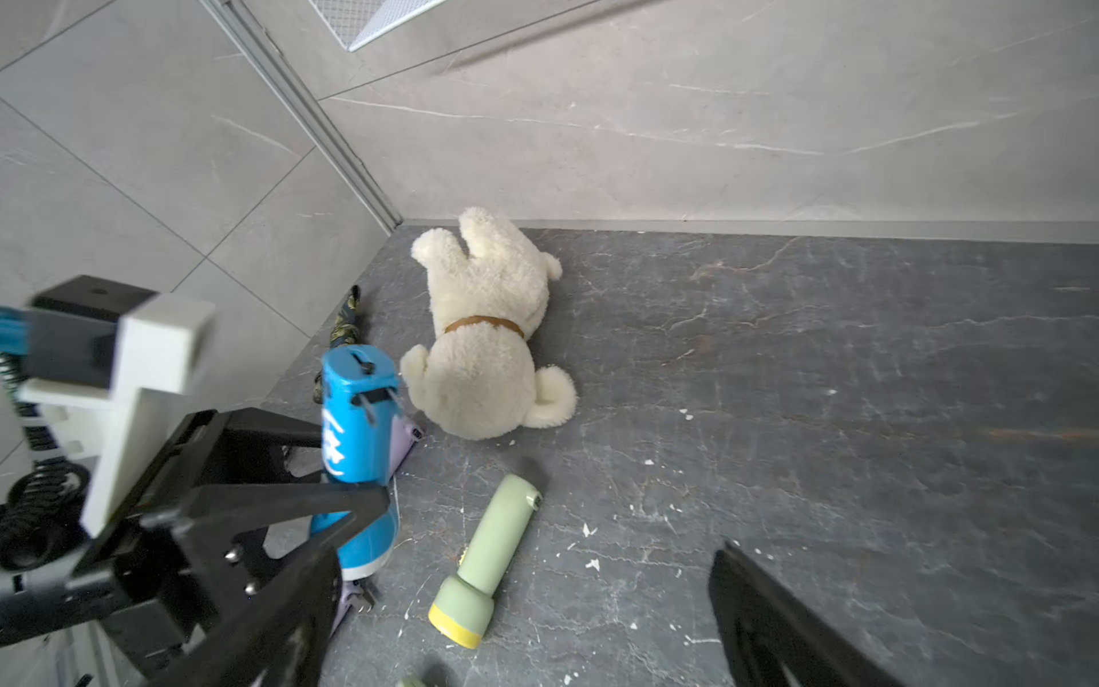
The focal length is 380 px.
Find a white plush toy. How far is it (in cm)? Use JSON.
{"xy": [478, 390], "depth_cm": 34.4}
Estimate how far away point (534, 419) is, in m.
0.371
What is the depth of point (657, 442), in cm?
33.5
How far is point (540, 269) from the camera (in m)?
0.430
